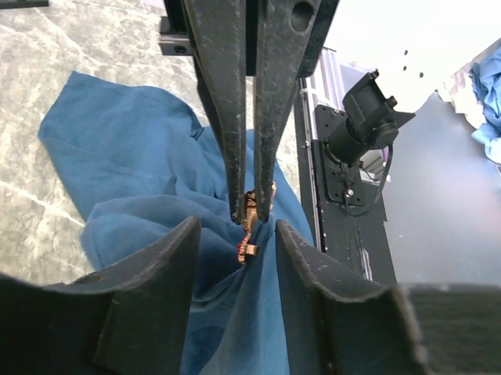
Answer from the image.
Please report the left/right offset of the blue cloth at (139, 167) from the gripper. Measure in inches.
left 5
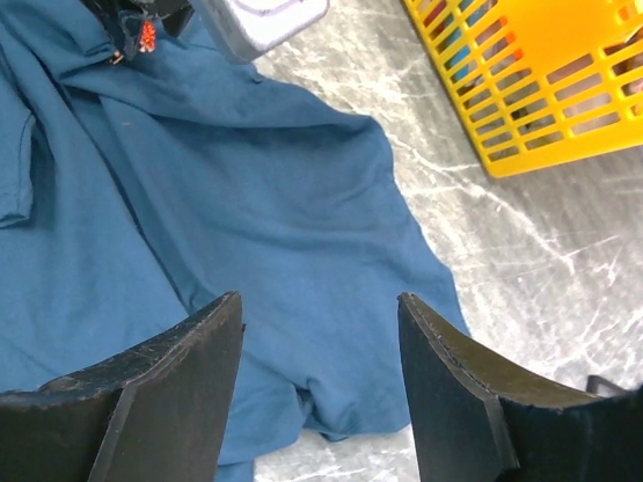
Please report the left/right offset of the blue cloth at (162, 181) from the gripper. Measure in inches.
left 5
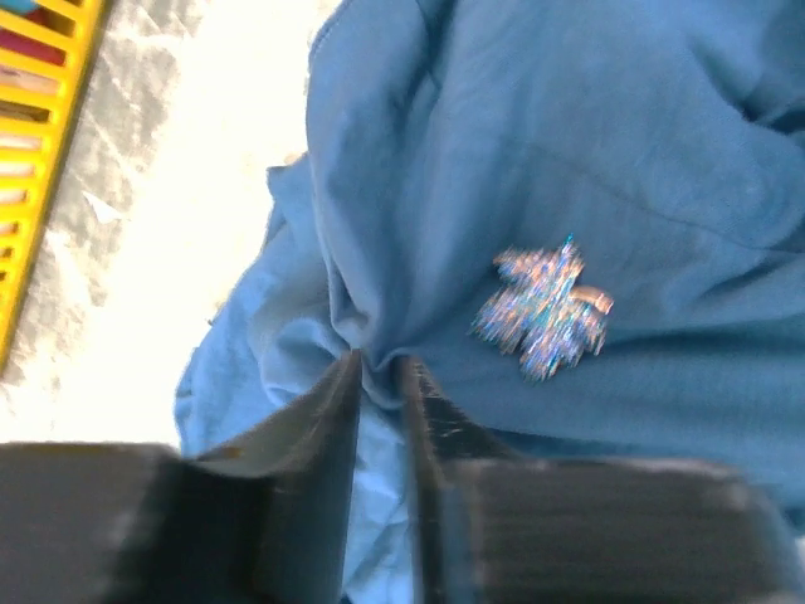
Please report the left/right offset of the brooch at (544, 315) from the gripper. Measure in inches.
right 2
